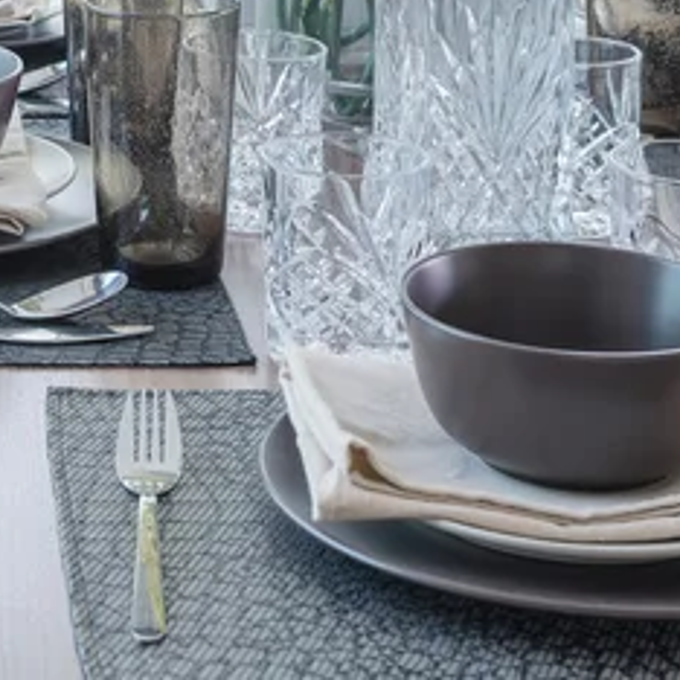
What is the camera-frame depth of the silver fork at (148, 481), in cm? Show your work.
Opposite edges: (149, 389), (148, 645)
Real size across the view ≈ 11.3 cm
Apparent size = √((149 - 148)² + (645 - 389)²) = 256 px
Focal length ≈ 2300 px
Depth = focal length × real size / apparent size = 2300 × 11.3 / 256 = 101.5 cm
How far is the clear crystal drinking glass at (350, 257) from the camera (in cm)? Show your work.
Opposite edges: (350, 131), (350, 351)
Real size across the view ≈ 10.9 cm
Apparent size = 351 - 131 = 220 px
Depth = focal length × real size / apparent size = 2300 × 10.9 / 220 = 114.0 cm
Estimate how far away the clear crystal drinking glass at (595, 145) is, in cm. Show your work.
Opposite edges: (613, 40), (588, 239)
Real size across the view ≈ 11.5 cm
Apparent size = √((613 - 588)² + (239 - 40)²) = 201 px
Depth = focal length × real size / apparent size = 2300 × 11.5 / 201 = 131.6 cm
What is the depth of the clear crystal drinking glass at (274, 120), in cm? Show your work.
Opposite edges: (274, 30), (260, 233)
Real size across the view ≈ 12.2 cm
Apparent size = √((274 - 260)² + (233 - 30)²) = 203 px
Depth = focal length × real size / apparent size = 2300 × 12.2 / 203 = 138.2 cm
